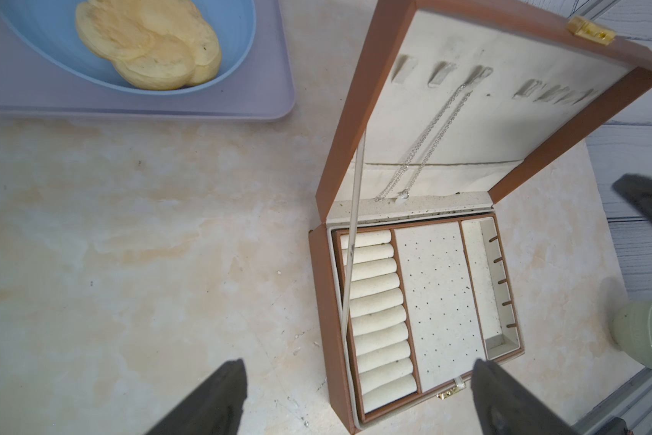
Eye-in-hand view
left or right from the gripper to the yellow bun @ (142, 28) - left
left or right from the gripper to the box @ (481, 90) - right
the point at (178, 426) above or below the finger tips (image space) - below
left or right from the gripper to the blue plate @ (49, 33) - left
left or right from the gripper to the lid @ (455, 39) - right
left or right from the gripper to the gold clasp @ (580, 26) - right
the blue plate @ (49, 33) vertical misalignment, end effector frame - 0.12 m up
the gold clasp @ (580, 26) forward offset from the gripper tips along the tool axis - 0.09 m
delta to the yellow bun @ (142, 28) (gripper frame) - 0.18 m left, then 0.13 m up, then 0.20 m forward
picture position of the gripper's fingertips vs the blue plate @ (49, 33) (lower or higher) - lower
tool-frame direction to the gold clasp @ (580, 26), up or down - up
